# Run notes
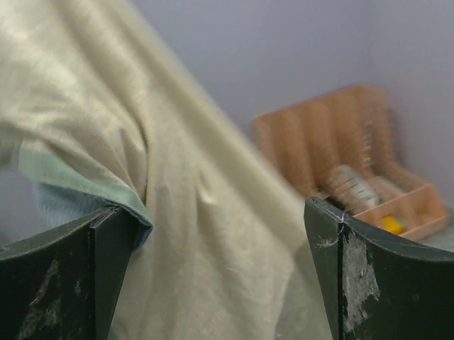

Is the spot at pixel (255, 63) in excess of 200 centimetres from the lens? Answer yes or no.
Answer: No.
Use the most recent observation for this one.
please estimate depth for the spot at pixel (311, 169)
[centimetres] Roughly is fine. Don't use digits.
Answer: Eighty-one centimetres.
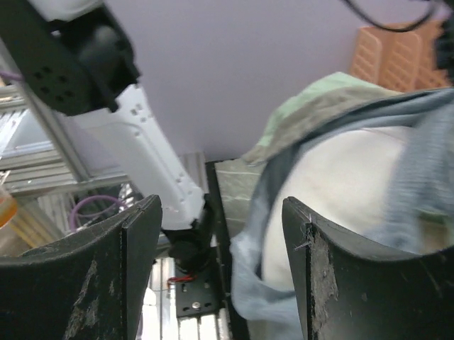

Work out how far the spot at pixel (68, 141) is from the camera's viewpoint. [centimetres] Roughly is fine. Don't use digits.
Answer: Sixty-one centimetres.
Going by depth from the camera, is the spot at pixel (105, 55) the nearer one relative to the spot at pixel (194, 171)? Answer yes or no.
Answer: Yes.
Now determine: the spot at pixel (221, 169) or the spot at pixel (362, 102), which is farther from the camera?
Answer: The spot at pixel (221, 169).
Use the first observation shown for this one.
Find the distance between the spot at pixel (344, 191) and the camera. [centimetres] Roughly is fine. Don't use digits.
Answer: Seventy-two centimetres.
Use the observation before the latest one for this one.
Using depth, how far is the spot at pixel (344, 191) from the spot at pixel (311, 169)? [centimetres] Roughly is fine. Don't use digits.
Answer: Twelve centimetres.
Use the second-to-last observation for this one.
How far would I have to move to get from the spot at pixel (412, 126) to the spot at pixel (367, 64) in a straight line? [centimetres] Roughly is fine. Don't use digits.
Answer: Twenty-one centimetres.
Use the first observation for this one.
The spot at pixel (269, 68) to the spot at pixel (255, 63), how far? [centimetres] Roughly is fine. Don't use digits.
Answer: Four centimetres.
